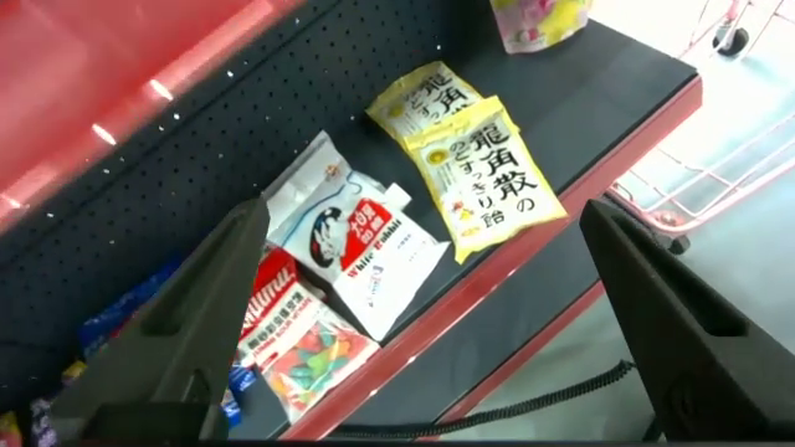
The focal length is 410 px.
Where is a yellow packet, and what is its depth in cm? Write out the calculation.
Location: (495, 198)
Edges: (434, 198), (529, 155)
Size in pixels = √((529 − 434)² + (198 − 155)²) = 104 px
True size ≈ 12.3 cm
Depth = focal length × true size ÷ size in pixels = 410 × 12.3 ÷ 104 = 48.5 cm
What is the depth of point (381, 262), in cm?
47.2
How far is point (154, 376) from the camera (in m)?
0.071
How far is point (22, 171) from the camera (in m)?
0.113
